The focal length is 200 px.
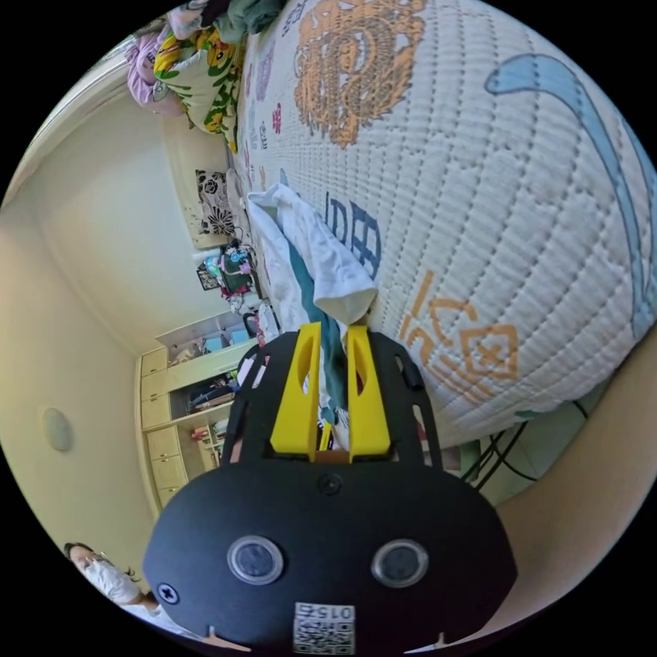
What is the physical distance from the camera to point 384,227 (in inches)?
4.12

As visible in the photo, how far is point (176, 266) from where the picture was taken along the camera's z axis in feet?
7.069

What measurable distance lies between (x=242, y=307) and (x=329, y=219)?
2537 millimetres

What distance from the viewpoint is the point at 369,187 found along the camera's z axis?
0.341 ft

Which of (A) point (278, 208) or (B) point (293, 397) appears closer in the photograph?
(B) point (293, 397)

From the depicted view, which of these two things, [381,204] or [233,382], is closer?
[381,204]

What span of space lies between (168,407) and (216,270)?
2.117 metres

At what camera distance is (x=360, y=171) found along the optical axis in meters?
0.105

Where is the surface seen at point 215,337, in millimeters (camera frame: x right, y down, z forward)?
(-2008, 146, 3238)

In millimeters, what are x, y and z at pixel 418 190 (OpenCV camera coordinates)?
(40, -62, 73)

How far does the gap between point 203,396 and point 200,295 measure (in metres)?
1.516

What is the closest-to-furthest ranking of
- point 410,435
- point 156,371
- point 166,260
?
point 410,435
point 166,260
point 156,371

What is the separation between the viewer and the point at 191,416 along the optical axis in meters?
2.289

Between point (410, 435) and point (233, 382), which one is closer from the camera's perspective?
point (410, 435)

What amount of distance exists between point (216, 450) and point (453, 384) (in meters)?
3.390

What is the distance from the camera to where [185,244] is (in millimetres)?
2016

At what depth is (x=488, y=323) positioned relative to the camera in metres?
0.067

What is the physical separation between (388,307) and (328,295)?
0.132 ft

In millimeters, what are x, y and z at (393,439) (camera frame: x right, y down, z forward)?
(22, 38, 60)

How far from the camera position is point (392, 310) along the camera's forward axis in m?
0.126

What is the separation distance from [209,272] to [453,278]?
2.718 metres

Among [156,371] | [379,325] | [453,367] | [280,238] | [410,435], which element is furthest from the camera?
[156,371]

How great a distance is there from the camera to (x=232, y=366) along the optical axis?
2.765 m
